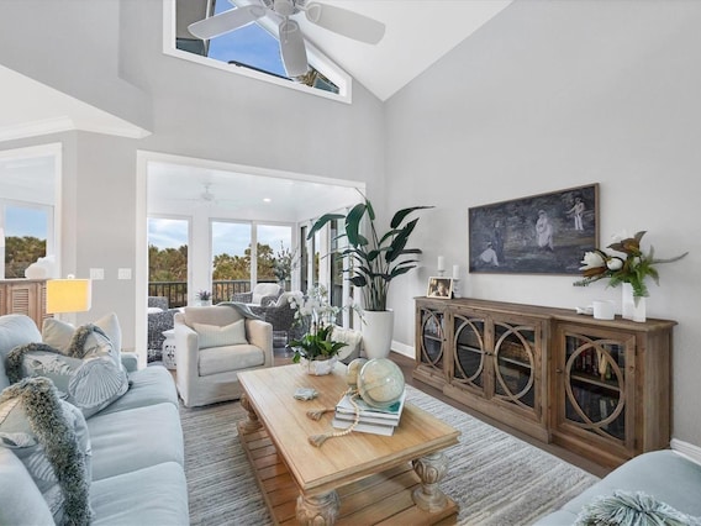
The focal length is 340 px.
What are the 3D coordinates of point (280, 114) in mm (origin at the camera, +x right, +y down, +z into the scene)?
(-852, -1828, 4177)

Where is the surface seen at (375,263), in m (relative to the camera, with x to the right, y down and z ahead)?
(0.34, 0.00, 4.55)

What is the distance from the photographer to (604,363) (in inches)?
84.4

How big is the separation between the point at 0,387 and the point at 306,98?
159 inches

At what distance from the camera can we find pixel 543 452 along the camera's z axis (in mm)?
2238

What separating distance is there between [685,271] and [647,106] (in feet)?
3.68

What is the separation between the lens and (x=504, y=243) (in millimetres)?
3204

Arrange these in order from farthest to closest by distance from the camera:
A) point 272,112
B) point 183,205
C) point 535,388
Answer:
point 183,205 > point 272,112 > point 535,388

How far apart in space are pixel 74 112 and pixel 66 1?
31.4 inches

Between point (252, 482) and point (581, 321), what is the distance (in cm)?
228

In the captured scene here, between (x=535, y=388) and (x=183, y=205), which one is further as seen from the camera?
(x=183, y=205)

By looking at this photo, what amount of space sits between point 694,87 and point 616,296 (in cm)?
139

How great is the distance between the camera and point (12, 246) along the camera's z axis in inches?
184

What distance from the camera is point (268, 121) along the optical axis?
4.10m

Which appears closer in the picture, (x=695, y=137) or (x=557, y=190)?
(x=695, y=137)

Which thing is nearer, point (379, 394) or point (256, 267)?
point (379, 394)

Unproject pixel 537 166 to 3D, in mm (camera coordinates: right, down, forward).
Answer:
(1642, -852, 2959)

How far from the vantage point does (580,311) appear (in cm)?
242

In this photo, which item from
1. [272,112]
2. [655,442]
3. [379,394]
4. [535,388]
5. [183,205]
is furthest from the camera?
[183,205]

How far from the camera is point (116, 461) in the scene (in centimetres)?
142

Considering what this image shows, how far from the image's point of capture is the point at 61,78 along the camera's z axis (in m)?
2.54

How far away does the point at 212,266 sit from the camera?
7.26 m

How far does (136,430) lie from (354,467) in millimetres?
1100
